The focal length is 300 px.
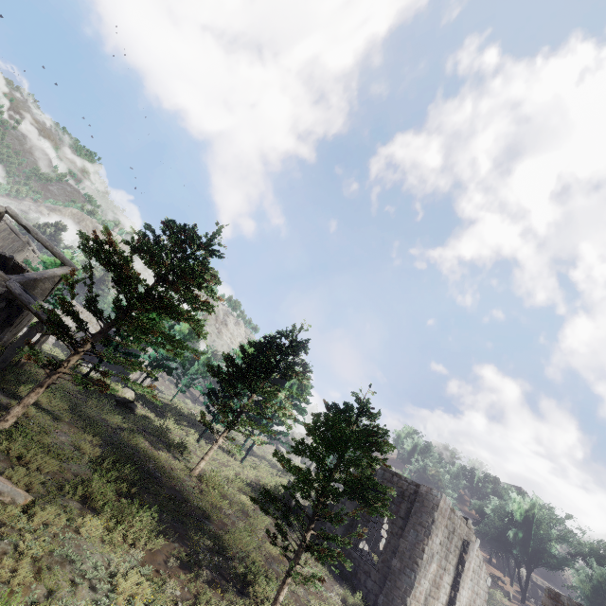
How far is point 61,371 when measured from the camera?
1120 cm

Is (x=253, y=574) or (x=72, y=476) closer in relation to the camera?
(x=72, y=476)

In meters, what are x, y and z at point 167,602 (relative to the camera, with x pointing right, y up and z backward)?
(-3.42, -7.54, -7.62)

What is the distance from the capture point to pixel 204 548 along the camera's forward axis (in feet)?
36.4

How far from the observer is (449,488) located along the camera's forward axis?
68.1 meters

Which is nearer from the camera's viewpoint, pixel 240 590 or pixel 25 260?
pixel 240 590

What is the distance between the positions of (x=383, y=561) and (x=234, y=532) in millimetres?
8771

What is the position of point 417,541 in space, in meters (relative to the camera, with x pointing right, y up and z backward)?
(6.02, -12.56, -15.98)

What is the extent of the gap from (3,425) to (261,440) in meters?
13.1

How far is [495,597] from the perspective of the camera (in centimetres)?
3331

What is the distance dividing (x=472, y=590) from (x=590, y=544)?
36.6 meters

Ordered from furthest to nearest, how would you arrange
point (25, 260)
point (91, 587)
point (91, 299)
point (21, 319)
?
point (25, 260) > point (21, 319) > point (91, 299) > point (91, 587)

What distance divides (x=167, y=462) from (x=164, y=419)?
9580mm

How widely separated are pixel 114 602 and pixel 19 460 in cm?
528

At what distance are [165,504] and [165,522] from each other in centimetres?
119

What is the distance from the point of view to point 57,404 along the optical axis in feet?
47.9

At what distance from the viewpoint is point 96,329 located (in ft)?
139

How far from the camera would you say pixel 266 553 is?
43.5ft

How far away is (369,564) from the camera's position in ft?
55.1

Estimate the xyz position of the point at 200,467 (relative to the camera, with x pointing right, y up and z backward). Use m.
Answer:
(-6.10, -9.75, -17.98)

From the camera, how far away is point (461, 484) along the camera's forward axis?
77500mm

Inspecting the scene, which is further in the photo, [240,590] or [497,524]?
[497,524]

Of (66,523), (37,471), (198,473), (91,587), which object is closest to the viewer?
(91,587)
